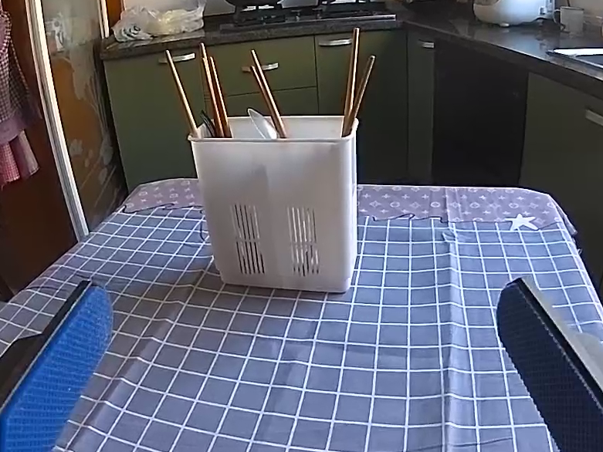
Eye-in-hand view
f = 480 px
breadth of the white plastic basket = 14 centimeters
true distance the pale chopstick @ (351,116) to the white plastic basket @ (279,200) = 10 centimeters
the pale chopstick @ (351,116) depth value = 42 centimeters
